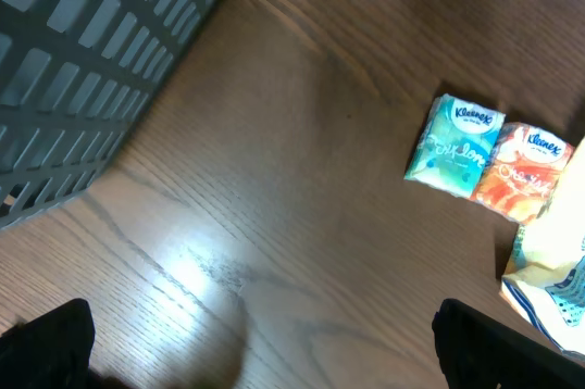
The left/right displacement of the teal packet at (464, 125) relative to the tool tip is 16.4 centimeters to the right.
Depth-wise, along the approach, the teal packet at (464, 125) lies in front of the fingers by 20.7 centimeters.
